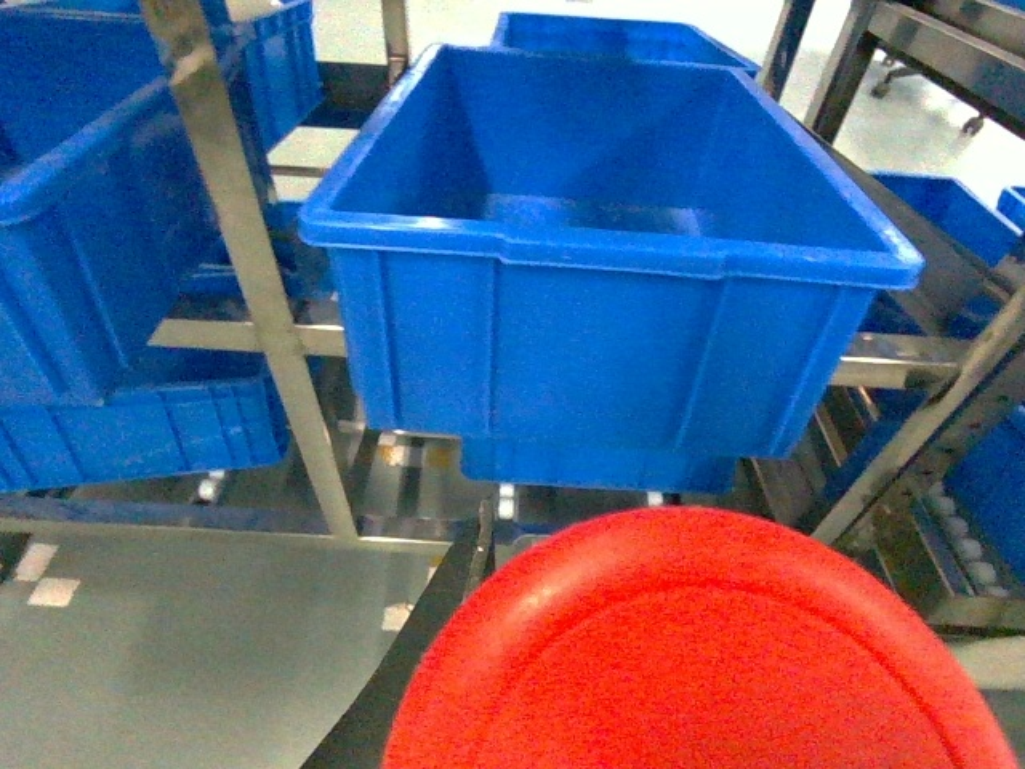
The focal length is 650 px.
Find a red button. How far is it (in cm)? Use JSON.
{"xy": [705, 649], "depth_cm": 8.2}
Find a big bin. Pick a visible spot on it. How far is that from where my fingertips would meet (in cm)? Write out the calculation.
Where the fingertips would meet: at (579, 543), depth: about 10.0 cm
Big bin: at (601, 273), depth: about 36.5 cm
Forward = object depth - fingertip depth = 36.5 - 10.0 = 26.5 cm
Right of the fingertips: about 3.5 cm
Down from the fingertips: about -9.4 cm
Distance = sqrt(forward^2 + right^2 + down^2) = sqrt(26.5^2 + 3.5^2 + (-9.4)^2) = 28.3 cm
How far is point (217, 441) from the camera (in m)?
0.926
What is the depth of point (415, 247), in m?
0.352
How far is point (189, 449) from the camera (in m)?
0.923
